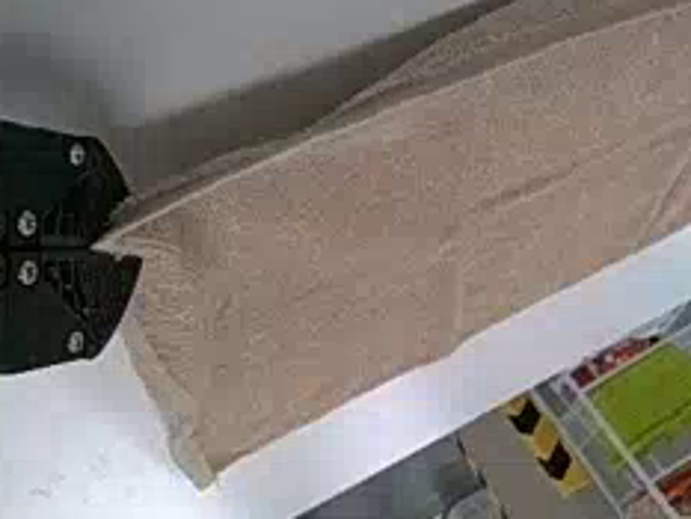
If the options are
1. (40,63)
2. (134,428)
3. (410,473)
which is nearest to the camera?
(40,63)

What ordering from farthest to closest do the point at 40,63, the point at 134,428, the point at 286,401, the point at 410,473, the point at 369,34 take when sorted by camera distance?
the point at 410,473
the point at 286,401
the point at 134,428
the point at 369,34
the point at 40,63

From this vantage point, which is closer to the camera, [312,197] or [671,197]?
[312,197]

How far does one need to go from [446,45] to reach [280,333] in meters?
0.177

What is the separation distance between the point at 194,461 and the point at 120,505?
0.064 m

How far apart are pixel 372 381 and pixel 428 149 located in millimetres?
225

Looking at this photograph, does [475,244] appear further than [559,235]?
No

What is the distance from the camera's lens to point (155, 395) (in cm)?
32.7

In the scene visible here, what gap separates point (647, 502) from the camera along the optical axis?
1674 millimetres

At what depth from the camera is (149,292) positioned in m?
0.255

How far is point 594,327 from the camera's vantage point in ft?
2.180

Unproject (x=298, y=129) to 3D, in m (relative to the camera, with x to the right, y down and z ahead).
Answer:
(-0.018, -0.049, 0.241)

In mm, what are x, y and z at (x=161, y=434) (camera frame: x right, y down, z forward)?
(-106, 100, 374)

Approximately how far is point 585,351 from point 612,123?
17.30 inches

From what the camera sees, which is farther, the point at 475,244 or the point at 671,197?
the point at 671,197

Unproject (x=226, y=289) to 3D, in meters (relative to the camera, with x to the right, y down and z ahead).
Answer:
(-0.052, 0.013, 0.286)

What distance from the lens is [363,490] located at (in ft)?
14.024

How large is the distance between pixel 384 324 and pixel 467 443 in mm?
2804

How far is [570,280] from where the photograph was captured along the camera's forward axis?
0.504m

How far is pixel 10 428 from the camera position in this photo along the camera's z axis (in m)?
0.299

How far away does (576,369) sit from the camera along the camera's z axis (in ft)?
7.397

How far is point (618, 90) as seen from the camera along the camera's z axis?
1.049 ft

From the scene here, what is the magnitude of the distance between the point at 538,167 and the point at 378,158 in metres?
0.117
